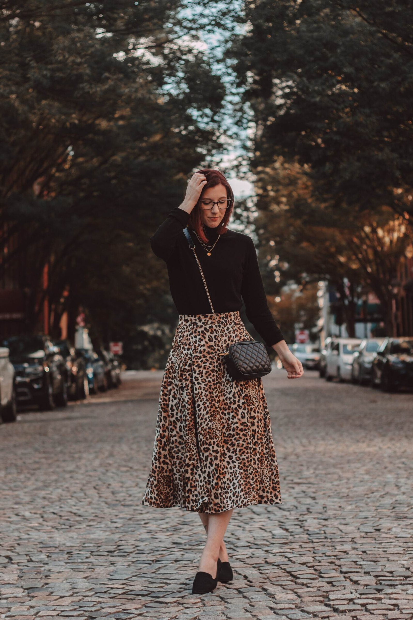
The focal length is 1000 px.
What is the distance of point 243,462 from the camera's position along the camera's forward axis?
4809mm

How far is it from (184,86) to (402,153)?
17.3ft

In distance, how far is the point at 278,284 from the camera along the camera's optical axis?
70.0 m

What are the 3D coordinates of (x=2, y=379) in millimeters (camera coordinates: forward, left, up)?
(16906, 3447, -1175)

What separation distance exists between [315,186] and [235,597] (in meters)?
15.2

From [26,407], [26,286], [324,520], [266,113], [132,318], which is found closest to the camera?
[324,520]

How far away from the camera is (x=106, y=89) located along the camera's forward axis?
17.0 metres

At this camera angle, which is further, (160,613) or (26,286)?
(26,286)

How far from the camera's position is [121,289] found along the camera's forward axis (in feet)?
124

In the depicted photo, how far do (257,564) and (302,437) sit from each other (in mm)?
7820

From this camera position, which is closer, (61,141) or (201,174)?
(201,174)

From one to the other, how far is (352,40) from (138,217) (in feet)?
33.8

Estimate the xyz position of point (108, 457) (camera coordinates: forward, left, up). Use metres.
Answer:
(11.46, 1.12, -1.69)

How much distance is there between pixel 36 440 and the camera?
46.2 feet

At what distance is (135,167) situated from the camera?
75.0ft

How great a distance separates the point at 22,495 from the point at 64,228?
15615 millimetres

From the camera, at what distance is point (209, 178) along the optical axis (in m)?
4.84

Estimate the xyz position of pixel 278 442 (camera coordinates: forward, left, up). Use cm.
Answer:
(1266, -92, -168)

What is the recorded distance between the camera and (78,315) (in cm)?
4359

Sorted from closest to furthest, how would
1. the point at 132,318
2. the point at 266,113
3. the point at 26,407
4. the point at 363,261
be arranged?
the point at 266,113 < the point at 26,407 < the point at 363,261 < the point at 132,318

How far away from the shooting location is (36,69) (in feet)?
49.1

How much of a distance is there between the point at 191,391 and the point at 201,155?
18.3 meters

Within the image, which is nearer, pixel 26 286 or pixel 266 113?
pixel 266 113
